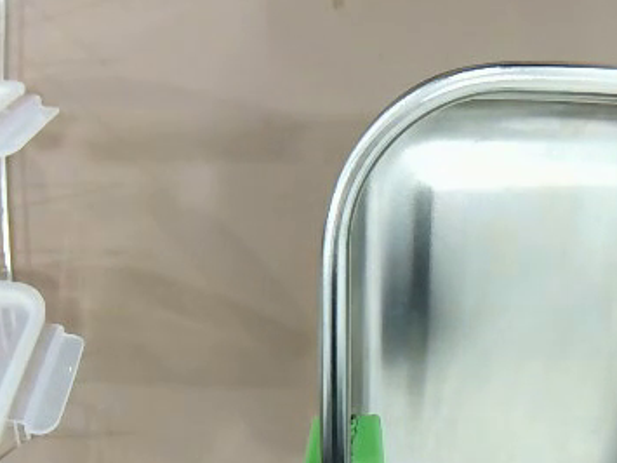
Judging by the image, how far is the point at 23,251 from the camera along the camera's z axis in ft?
1.201

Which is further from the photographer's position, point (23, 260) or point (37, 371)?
point (23, 260)

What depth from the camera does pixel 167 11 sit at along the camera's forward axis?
1.167 ft

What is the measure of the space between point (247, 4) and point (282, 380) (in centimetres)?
22.5

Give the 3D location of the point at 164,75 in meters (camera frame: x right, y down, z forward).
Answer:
(-0.085, -0.092, 0.359)

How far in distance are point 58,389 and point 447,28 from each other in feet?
0.953

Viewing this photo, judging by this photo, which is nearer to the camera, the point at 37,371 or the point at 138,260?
the point at 37,371

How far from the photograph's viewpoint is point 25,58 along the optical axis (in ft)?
1.172

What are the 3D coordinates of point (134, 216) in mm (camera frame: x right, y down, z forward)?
(-103, -10, 365)

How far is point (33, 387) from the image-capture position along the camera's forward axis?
26.7 centimetres

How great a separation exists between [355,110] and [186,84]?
10.0 cm

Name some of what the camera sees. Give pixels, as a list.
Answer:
- empty tub [603, 348]

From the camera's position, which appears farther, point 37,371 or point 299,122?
point 299,122

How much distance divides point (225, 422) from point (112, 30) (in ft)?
0.817

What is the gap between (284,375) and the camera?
37.3 centimetres

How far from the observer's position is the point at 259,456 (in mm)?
377

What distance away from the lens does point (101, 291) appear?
1.208 ft

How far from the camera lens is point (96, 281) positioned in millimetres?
368
